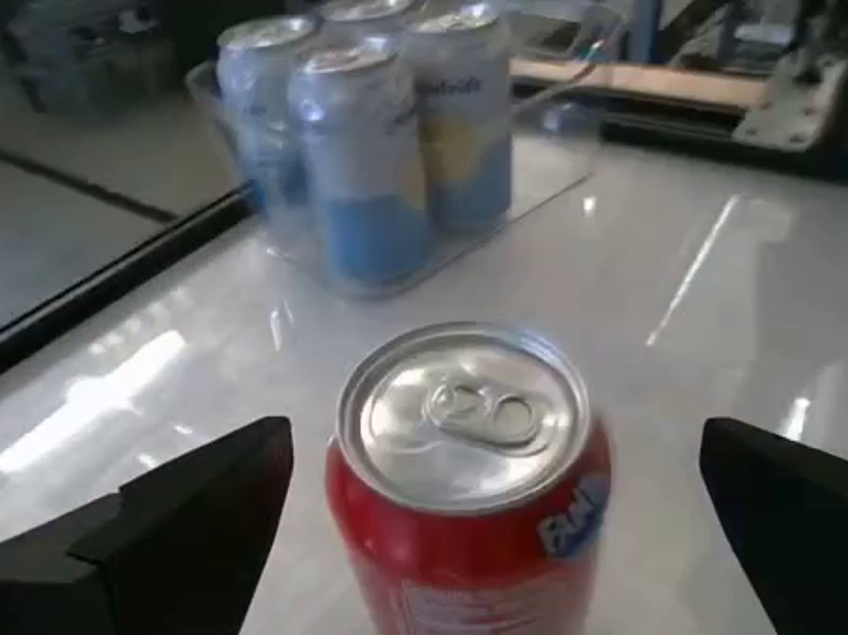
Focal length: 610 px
<question>To come at the silver-topped can at <262, 45> from its side facing the gripper, should you approach it from its left or right, in the camera's view?</question>
<answer>right</answer>
<question>If the red can at <469, 464> drifted to the right in the image, would it gain clearance from the silver-topped can at <262, 45>?</question>
<answer>yes</answer>
<question>In a coordinate system for this image where y increases upward, would the red can at <469, 464> get a lower y value than the silver-topped can at <262, 45>?</question>
<answer>yes</answer>
<question>Is it correct to say that the red can at <469, 464> sits farther from the camera than the silver-topped can at <262, 45>?</question>
<answer>no</answer>
<question>After mirroring the image top-to-bottom, which would appear higher, the silver-topped can at <262, 45> or the red can at <469, 464>?</question>
<answer>the red can</answer>
